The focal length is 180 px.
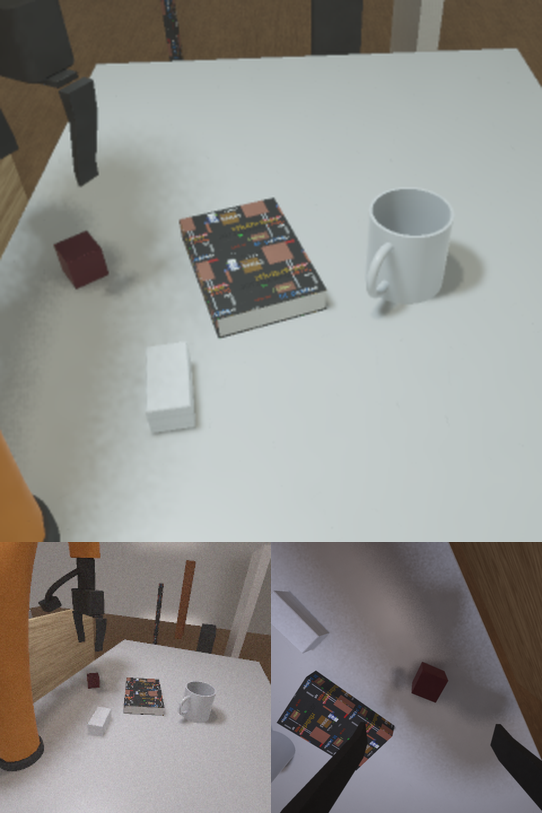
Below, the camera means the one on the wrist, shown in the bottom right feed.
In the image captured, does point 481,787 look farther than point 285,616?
Yes

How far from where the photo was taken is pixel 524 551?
43.5cm

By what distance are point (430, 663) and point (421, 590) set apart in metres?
0.11

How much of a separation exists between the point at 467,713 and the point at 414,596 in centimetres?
21.3

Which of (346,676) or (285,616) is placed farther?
(346,676)

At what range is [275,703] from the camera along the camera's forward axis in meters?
0.33

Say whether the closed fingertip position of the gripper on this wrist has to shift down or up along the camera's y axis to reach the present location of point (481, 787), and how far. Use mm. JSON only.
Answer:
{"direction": "down", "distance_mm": 193}

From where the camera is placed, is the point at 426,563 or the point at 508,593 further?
the point at 508,593

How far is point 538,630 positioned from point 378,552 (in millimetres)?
554

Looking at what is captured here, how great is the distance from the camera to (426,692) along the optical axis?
257 mm

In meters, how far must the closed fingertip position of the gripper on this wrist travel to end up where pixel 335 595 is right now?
0.23

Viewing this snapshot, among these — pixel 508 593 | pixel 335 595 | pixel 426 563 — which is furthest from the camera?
pixel 508 593

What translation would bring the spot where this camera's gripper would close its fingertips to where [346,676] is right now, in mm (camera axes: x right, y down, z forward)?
(-121, -49, 150)

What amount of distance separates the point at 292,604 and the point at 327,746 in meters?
0.24

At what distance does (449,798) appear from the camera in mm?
404

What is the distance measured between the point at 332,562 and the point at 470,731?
0.35 m

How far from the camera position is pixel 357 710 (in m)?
0.29

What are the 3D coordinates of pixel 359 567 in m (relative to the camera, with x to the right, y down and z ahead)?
(-0.062, -0.147, 0.234)

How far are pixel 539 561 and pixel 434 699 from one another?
1.394ft

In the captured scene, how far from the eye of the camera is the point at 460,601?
243 mm

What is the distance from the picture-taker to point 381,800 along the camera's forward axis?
1.383 feet

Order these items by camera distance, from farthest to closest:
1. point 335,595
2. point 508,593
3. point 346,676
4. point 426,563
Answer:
1. point 508,593
2. point 346,676
3. point 335,595
4. point 426,563

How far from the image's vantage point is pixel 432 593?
24.2 cm

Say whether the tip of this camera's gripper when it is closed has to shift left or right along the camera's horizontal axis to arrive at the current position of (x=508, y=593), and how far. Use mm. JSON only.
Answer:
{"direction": "right", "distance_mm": 334}

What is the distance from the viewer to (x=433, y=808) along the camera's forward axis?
42.1cm

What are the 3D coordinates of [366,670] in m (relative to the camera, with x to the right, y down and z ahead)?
(-0.066, -0.012, 0.292)

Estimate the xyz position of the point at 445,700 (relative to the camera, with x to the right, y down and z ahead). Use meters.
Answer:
(0.068, 0.041, 0.306)
